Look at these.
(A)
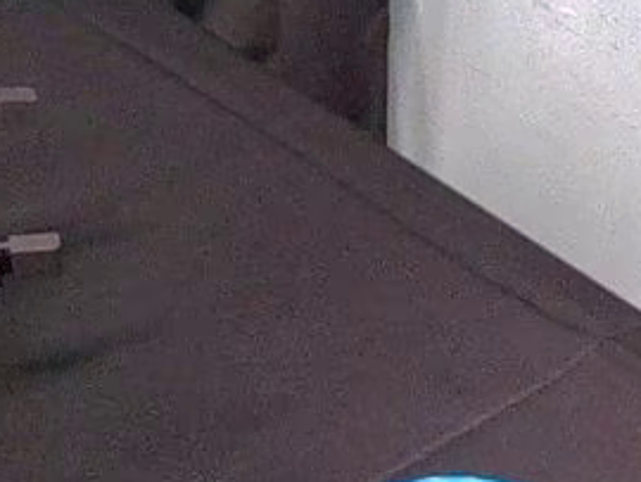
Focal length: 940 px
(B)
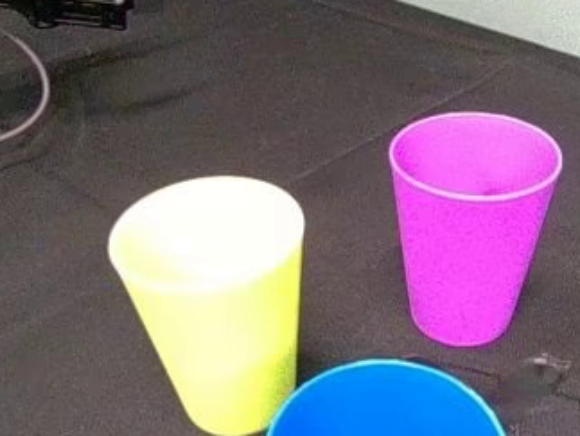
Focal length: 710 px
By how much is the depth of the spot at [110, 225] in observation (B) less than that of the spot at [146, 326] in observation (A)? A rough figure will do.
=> 0.08 m
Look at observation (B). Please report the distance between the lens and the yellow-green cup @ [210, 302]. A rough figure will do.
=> 0.21 m
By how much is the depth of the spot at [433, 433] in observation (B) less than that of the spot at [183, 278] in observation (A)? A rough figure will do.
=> 0.33 m
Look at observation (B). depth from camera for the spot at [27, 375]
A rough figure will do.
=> 0.30 m
